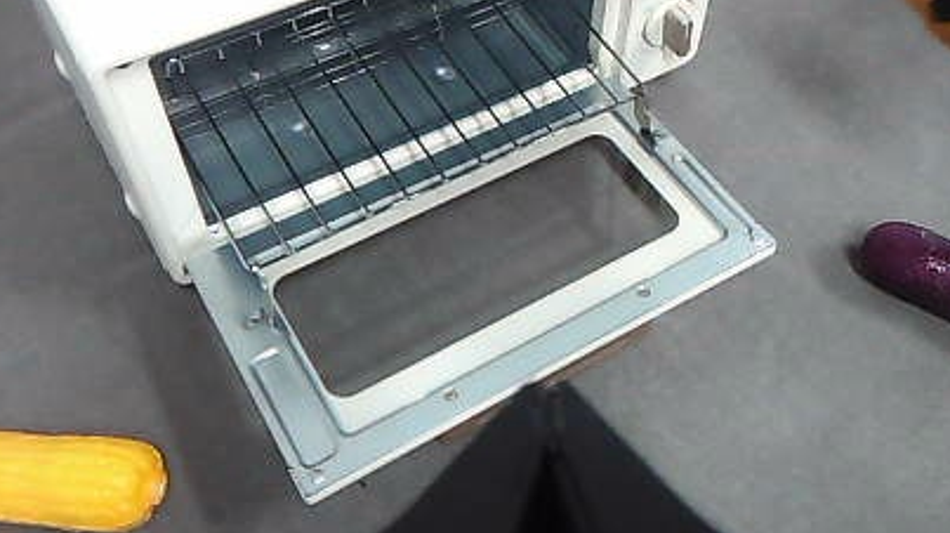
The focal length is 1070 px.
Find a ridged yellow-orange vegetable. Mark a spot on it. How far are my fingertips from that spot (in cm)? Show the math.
Where the fingertips would meet: pixel (554, 459), depth ≈ 12.3 cm
Ridged yellow-orange vegetable: pixel (5, 477), depth ≈ 51.9 cm
Ahead = object depth - fingertip depth = 51.9 - 12.3 = 39.6 cm
Right of the fingertips ≈ -26.1 cm
Down from the fingertips ≈ 10.3 cm
Total distance = sqrt(ahead^2 + right^2 + down^2) = sqrt(39.6^2 + (-26.1)^2 + 10.3^2) = 48.5 cm
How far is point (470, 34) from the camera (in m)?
0.722
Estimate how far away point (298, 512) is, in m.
0.553
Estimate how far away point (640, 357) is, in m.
0.616
